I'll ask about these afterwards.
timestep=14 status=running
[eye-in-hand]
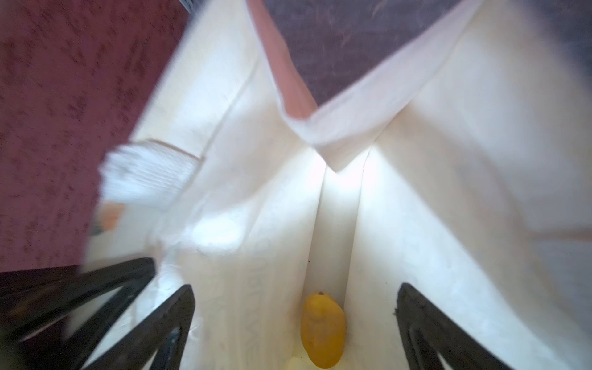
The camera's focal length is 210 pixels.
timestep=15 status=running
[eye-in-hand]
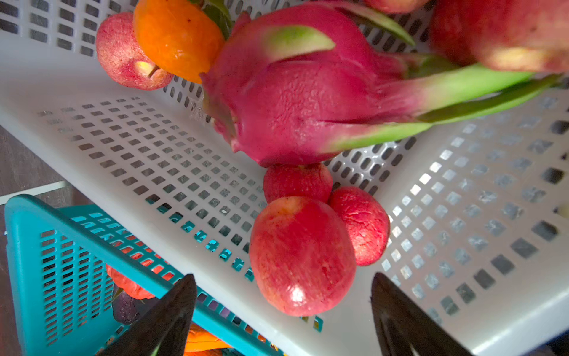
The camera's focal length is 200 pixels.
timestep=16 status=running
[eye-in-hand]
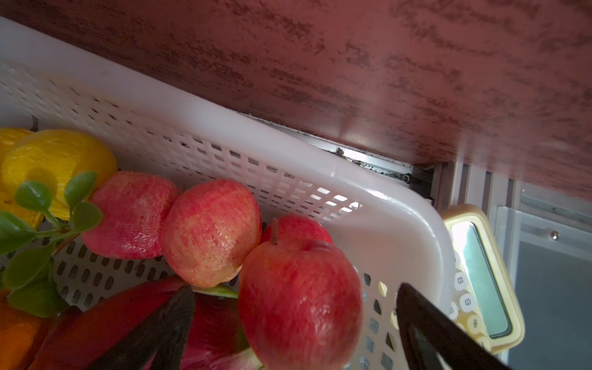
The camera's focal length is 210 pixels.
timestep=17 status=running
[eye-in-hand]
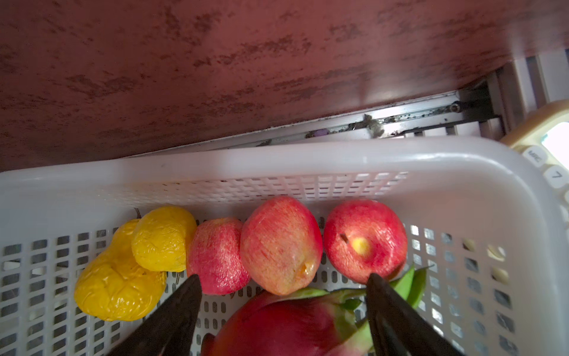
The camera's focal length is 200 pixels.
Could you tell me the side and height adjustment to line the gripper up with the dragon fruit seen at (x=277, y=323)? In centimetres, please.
Move the gripper 0.1cm to the left and 6.0cm down.

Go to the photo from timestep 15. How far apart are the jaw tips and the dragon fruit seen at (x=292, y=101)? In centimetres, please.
Estimated at 8.3cm.

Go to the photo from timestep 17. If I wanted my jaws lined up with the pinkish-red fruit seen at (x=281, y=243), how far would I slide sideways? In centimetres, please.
Just about 0.2cm to the right.

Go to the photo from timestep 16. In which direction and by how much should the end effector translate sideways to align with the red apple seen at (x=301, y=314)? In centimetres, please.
Best guess: 0.4cm to the right.

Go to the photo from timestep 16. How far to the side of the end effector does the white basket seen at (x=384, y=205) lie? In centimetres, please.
Around 4.9cm to the right.

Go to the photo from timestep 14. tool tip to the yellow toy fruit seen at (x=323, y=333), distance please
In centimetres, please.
21.3cm.

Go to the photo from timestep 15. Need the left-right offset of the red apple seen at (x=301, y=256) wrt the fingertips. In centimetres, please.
Looks like 1.1cm to the right.

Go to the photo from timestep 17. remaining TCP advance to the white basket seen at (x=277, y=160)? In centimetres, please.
3.6cm or so.

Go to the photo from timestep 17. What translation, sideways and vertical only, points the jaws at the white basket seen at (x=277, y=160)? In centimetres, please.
0.0cm to the left and 4.5cm up, then it's aligned.

